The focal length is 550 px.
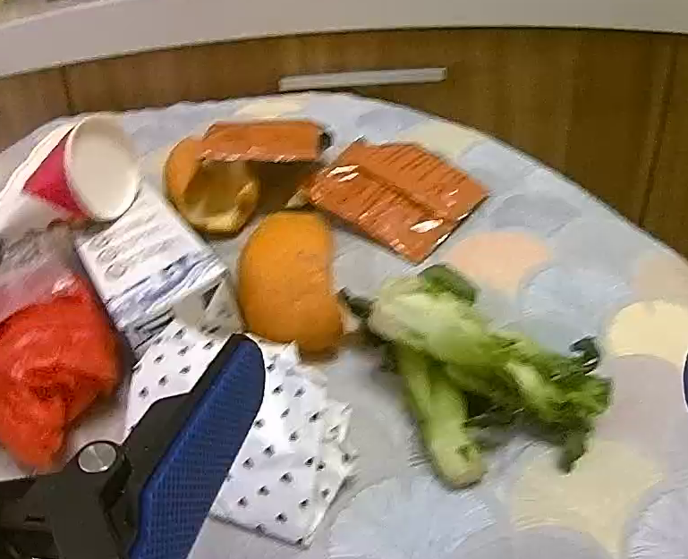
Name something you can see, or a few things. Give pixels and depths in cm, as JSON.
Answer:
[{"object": "green vegetable stalk", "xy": [471, 376], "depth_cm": 19.3}, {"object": "red bag", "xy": [39, 382], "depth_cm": 19.6}, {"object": "small carton", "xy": [159, 268], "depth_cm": 23.6}]

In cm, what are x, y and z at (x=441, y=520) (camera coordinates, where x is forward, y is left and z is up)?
(18.0, -3.0, -8.6)

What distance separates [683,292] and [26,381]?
1.014 ft

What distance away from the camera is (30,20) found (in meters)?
0.420

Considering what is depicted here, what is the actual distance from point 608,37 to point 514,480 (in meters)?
0.412

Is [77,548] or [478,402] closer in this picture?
[77,548]

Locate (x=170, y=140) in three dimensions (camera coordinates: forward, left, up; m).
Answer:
(0.406, 0.139, 0.101)

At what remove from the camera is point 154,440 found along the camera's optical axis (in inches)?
3.51

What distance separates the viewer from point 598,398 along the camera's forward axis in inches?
7.38

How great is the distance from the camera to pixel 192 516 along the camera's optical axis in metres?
0.091

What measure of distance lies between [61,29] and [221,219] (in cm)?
29.6

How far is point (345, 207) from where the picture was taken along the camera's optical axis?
0.303 meters

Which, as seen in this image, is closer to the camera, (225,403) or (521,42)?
(225,403)

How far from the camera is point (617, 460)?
18.5 centimetres

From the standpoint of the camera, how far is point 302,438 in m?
0.180

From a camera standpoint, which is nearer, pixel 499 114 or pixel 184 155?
pixel 184 155

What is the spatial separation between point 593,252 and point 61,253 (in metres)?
0.279

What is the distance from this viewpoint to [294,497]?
17.7cm
